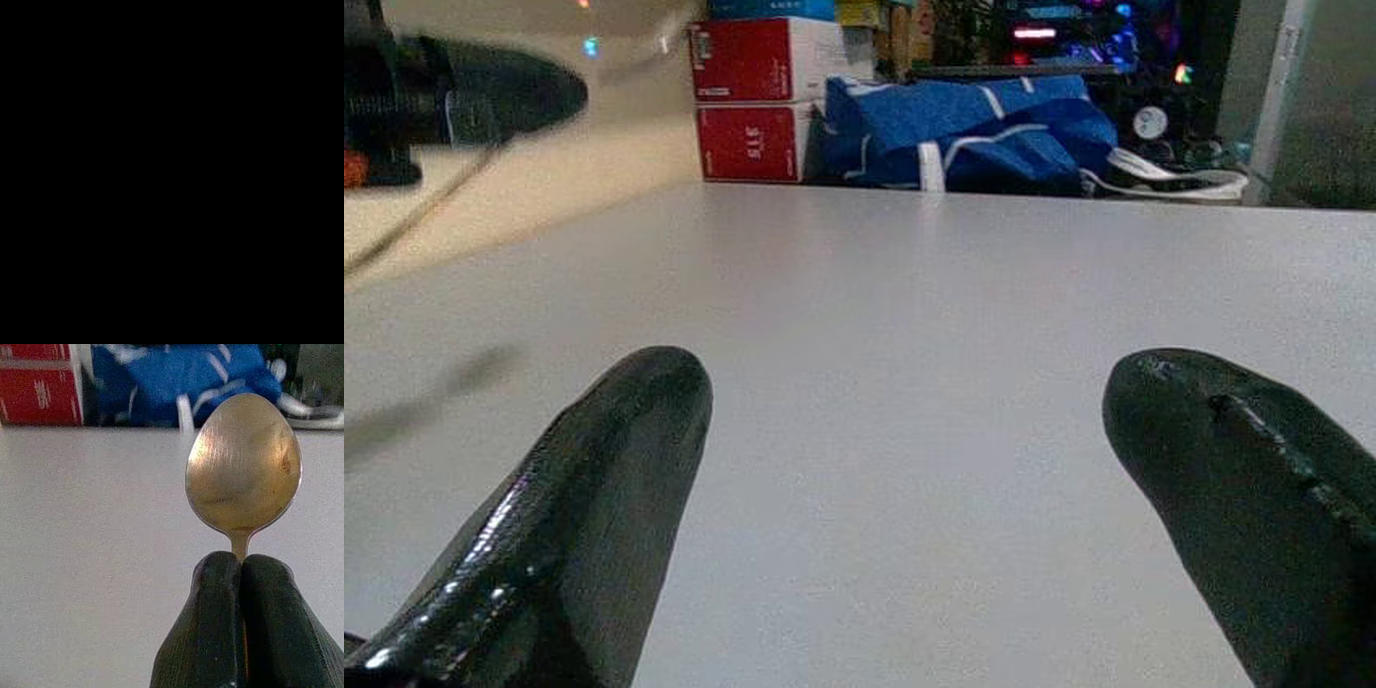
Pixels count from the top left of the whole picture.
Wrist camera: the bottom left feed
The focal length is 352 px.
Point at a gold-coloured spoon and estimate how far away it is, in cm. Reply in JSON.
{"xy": [243, 476], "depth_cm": 13.1}
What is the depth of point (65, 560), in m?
0.328
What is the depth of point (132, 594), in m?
0.297
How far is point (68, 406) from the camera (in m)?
0.643
